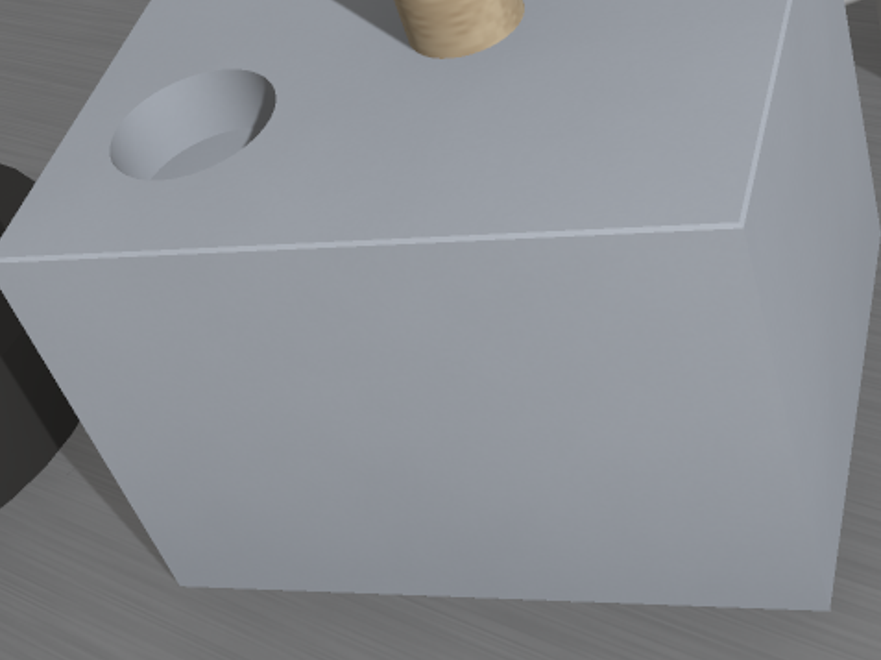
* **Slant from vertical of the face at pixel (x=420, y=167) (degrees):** 90
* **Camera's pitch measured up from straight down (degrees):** 50
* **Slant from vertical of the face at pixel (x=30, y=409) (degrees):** 0
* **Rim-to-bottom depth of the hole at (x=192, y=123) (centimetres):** 1.1
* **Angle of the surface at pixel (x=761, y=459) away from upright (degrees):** 0
